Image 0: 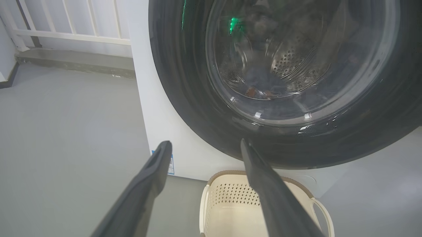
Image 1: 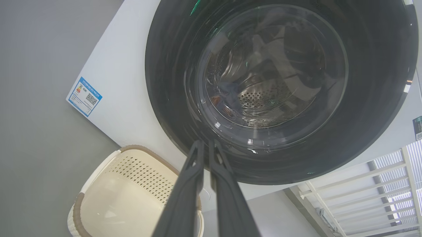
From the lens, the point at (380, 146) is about 33.4 centimeters away.
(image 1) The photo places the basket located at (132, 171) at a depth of 49.3 centimeters.
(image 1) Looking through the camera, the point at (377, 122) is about 30.3 centimeters away.
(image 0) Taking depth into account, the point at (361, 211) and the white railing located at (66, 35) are 194.4 centimeters apart.
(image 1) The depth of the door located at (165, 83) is 36.6 centimeters.
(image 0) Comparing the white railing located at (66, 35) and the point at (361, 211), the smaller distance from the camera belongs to the point at (361, 211).
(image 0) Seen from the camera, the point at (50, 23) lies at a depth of 102.8 centimeters.
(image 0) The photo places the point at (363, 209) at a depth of 61.3 centimeters.
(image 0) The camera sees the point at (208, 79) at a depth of 35.7 centimeters.
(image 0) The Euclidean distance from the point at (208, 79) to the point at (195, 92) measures 4.1 centimeters.
